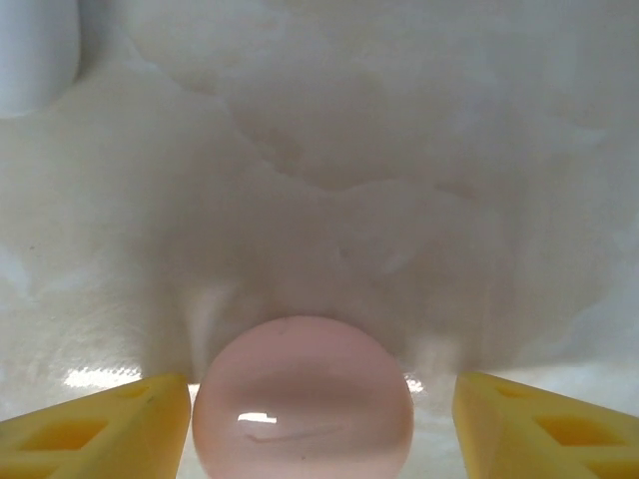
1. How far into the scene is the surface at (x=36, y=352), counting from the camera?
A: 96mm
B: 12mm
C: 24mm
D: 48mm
A
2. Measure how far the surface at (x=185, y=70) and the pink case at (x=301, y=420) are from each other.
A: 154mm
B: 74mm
B
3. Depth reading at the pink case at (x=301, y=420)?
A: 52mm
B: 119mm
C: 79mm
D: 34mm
C
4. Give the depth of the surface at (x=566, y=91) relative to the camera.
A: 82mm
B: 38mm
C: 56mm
A
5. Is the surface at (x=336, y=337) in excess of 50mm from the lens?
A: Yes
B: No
A
